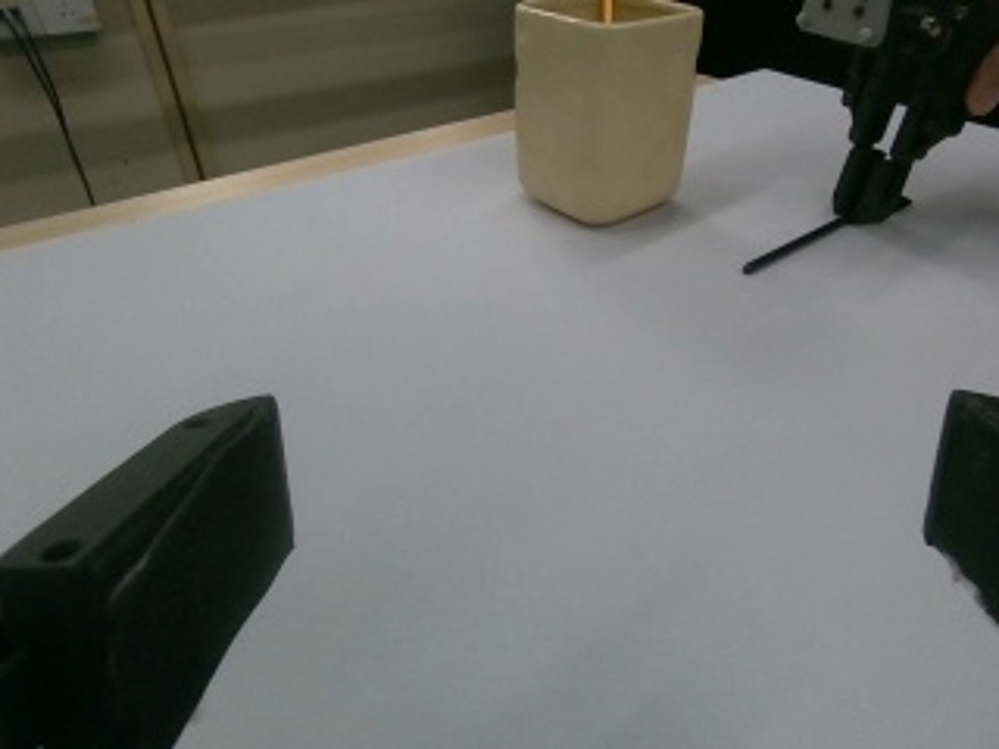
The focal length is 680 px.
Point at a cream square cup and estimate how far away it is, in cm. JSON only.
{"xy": [607, 73], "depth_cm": 34.1}
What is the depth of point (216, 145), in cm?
141.9
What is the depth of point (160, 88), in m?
1.293
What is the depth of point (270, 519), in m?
0.085
